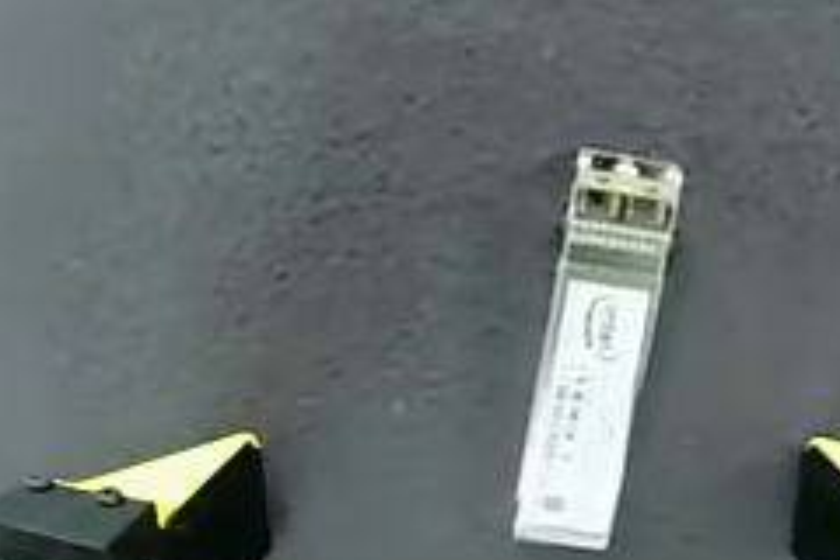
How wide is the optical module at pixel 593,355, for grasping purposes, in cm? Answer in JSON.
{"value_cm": 1.5}
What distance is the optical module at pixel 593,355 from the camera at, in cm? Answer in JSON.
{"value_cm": 9.8}
